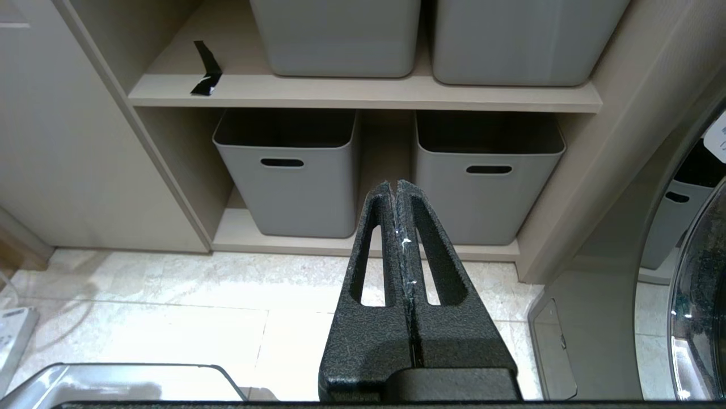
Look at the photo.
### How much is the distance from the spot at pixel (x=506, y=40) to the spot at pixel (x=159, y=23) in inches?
22.8

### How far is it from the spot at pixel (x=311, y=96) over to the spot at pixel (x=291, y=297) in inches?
18.4

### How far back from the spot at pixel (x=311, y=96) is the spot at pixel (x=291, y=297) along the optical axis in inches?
10.7

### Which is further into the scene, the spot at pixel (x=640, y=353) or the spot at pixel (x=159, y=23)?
spot at pixel (x=159, y=23)

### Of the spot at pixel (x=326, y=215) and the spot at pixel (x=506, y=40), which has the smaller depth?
spot at pixel (x=506, y=40)

